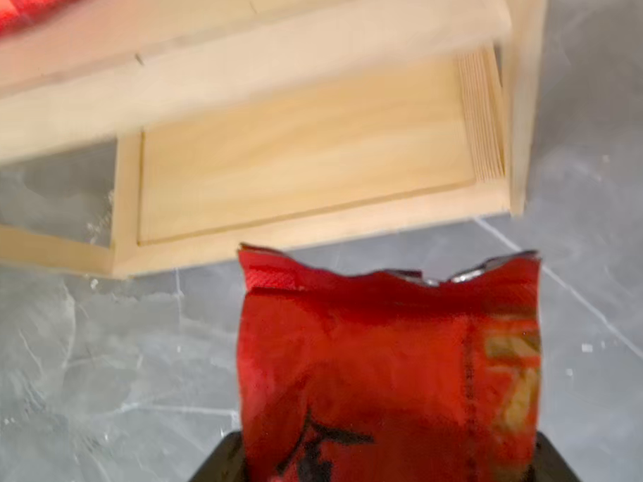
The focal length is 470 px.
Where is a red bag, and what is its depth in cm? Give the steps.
Location: (364, 427)
Opposite edges: (244, 426), (535, 426)
Size in the image = 535 − 244 = 291 px
True size ≈ 4.8 cm
Depth = focal length × true size ÷ size in the image = 470 × 4.8 ÷ 291 = 7.8 cm
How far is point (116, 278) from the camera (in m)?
0.385
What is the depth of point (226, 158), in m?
0.365
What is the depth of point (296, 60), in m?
0.139
